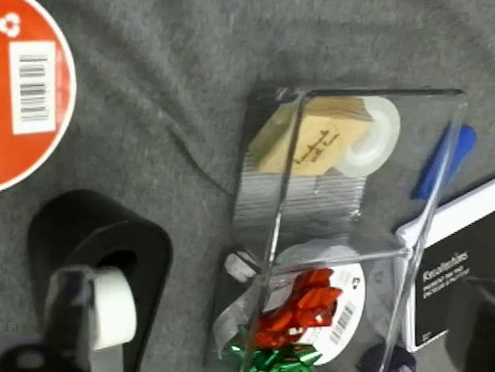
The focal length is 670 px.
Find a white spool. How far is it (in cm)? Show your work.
Position in the image: (373, 147)
Opposite edges: (358, 176), (386, 98)
Size in pixels = sqrt((386 - 358)**2 + (176 - 98)**2) = 83 px
True size ~ 5.2 cm
Depth = focal length * true size / size in pixels = 670 * 5.2 / 83 = 42.0 cm
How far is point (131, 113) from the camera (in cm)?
36.8
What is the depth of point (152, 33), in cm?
35.3
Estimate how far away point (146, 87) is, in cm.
36.4
